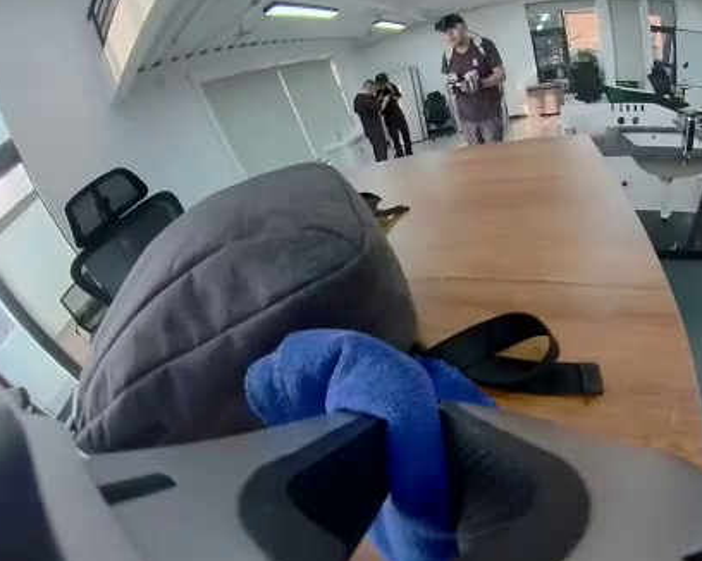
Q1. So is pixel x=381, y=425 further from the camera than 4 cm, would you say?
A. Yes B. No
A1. A.

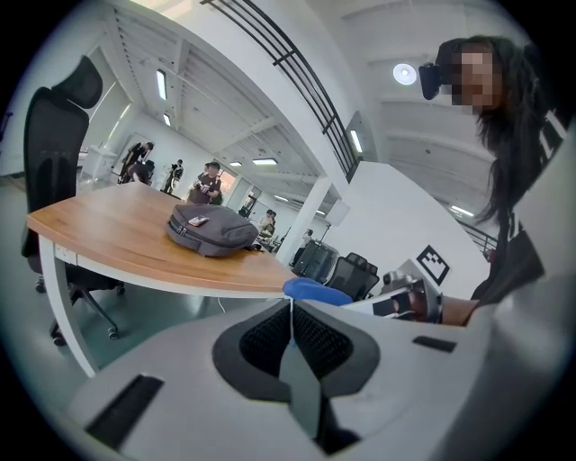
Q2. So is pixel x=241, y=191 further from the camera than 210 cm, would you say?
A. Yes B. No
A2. A.

